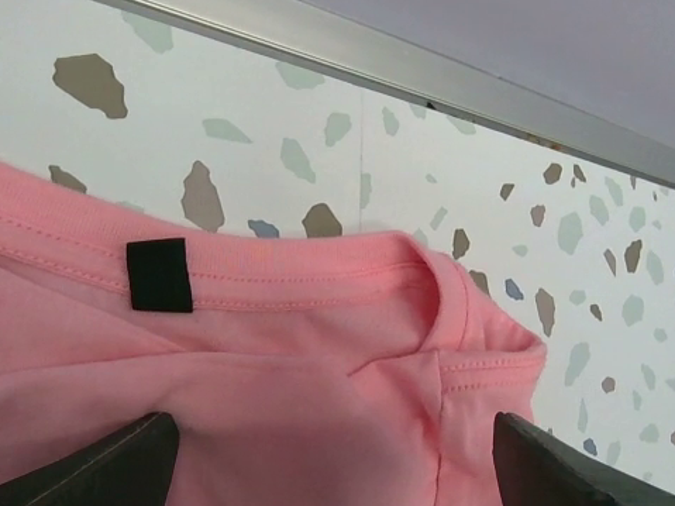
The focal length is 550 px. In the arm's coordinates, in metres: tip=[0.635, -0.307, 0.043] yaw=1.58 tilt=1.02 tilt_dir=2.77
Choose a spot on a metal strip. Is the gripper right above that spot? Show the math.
Metal strip: pixel (465, 83)
Going straight down, the gripper lands at: (302, 420)
Gap right in the picture ≈ 0.075 m
Gap up in the picture ≈ 0.130 m
Picture right, in the arm's axes = (cos(yaw), sin(yaw)) = (cos(1.58), sin(1.58)) = (-0.009, 1.000)
Picture up, in the arm's axes = (-sin(yaw), cos(yaw)) = (-1.000, -0.009)
Move = gap right × picture right + gap up × picture up = 0.075 × (-0.009, 1.000) + 0.130 × (-1.000, -0.009) = (-0.131, 0.074) m
Goal = tip + move = (0.635, -0.307) + (-0.131, 0.074) = (0.504, -0.233) m
Distance to move = √((-0.131)² + 0.074²) = 0.150 m
Lined up (within 0.02 m)? 0.150 ≥ 0.02, so no
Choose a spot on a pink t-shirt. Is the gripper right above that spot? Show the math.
Pink t-shirt: pixel (324, 415)
Going straight down, the gripper lands at: (302, 420)
Gap right in the picture ≈ 0.006 m
Gap up in the picture ≈ 0.002 m
Picture right, in the arm's axes = (cos(yaw), sin(yaw)) = (cos(1.58), sin(1.58)) = (-0.009, 1.000)
Picture up, in the arm's axes = (-sin(yaw), cos(yaw)) = (-1.000, -0.009)
Move = gap right × picture right + gap up × picture up = 0.006 × (-0.009, 1.000) + 0.002 × (-1.000, -0.009) = (-0.002, 0.006) m
Goal = tip + move = (0.635, -0.307) + (-0.002, 0.006) = (0.633, -0.301) m
Distance to move = √((-0.002)² + 0.006²) = 0.006 m
Lined up (within 0.02 m)? 0.006 < 0.02, so yes
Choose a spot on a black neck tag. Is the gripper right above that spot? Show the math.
Black neck tag: pixel (159, 274)
Going straight down, the gripper lands at: (302, 420)
Gap right in the picture ≈ -0.042 m
Gap up in the picture ≈ 0.040 m
Picture right, in the arm's axes = (cos(yaw), sin(yaw)) = (cos(1.58), sin(1.58)) = (-0.009, 1.000)
Picture up, in the arm's axes = (-sin(yaw), cos(yaw)) = (-1.000, -0.009)
Move = gap right × picture right + gap up × picture up = -0.042 × (-0.009, 1.000) + 0.040 × (-1.000, -0.009) = (-0.040, -0.042) m
Goal = tip + move = (0.635, -0.307) + (-0.040, -0.042) = (0.595, -0.349) m
Distance to move = √((-0.040)² + (-0.042)²) = 0.058 m
Lined up (within 0.02 m)? 0.058 ≥ 0.02, so no
